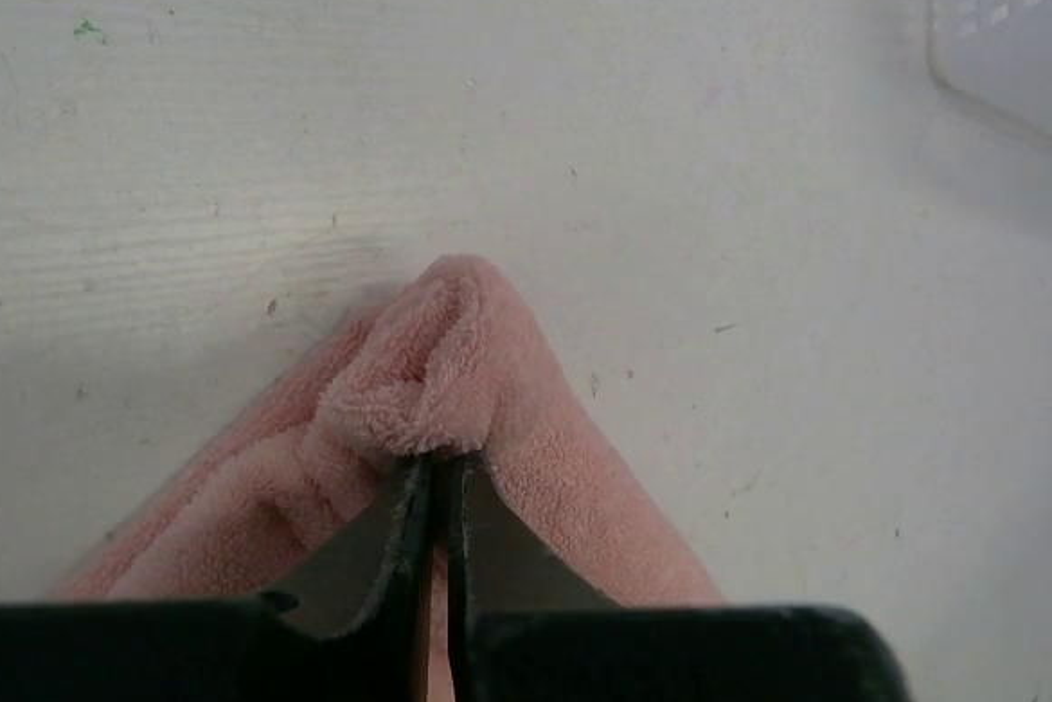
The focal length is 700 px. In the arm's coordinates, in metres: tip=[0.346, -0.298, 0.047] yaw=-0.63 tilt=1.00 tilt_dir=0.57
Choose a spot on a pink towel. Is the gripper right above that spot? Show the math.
Pink towel: pixel (450, 369)
Where the gripper would land: (382, 442)
Offset right in the image: about -0.004 m
Offset up in the image: about 0.018 m
Image right, in the arm's axes = (cos(yaw), sin(yaw)) = (cos(-0.63), sin(-0.63)) = (0.808, -0.589)
Image up, in the arm's axes = (-sin(yaw), cos(yaw)) = (0.589, 0.808)
Move = offset right * image right + offset up * image up = -0.004 * (0.808, -0.589) + 0.018 * (0.589, 0.808) = (0.007, 0.017) m
Goal = tip + move = (0.346, -0.298) + (0.007, 0.017) = (0.353, -0.281) m
Distance to move = sqrt(0.007^2 + 0.017^2) = 0.018 m
Lined up (within 0.02 m)? 0.018 < 0.02, so yes
